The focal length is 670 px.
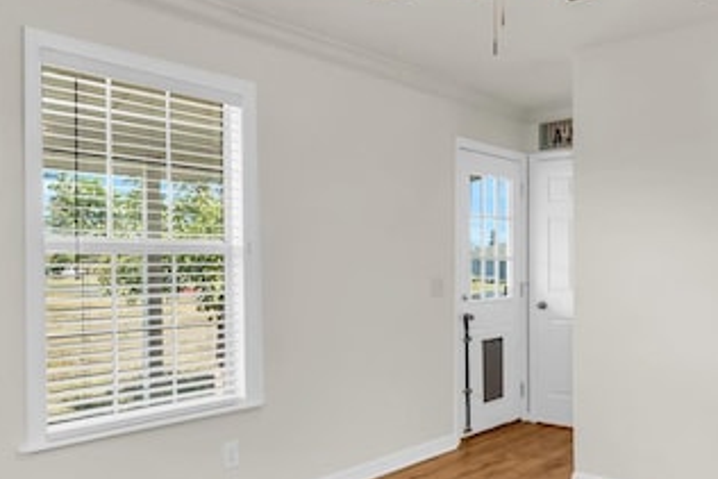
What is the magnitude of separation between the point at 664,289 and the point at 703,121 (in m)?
0.88

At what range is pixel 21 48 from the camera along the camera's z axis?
275cm

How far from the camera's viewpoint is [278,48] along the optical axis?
3613mm

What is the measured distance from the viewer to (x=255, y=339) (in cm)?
343

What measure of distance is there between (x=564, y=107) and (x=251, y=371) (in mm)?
3200

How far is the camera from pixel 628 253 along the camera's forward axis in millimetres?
3544

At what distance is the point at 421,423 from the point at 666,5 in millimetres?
2823

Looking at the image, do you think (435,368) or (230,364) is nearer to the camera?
(230,364)

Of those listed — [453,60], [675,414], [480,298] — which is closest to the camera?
[675,414]

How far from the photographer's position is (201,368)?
3.25 meters

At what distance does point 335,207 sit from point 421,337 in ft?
3.63

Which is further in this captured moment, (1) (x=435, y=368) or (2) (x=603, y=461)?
(1) (x=435, y=368)

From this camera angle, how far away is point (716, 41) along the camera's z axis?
3263 millimetres

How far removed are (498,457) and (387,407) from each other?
2.90ft

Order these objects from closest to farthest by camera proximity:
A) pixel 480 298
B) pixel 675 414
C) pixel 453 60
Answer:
1. pixel 675 414
2. pixel 453 60
3. pixel 480 298

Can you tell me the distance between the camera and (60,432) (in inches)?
109

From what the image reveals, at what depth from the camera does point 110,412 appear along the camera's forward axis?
2.93 m

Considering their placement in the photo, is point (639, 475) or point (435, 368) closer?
point (639, 475)

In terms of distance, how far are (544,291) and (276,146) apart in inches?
103

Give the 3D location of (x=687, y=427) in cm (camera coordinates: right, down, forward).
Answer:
(171, 98, 329)

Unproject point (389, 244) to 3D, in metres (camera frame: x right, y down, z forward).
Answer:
(0.20, 0.04, 4.15)

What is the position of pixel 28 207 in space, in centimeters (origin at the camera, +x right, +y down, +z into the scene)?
(-126, -11, 272)

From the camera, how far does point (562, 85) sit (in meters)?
4.52
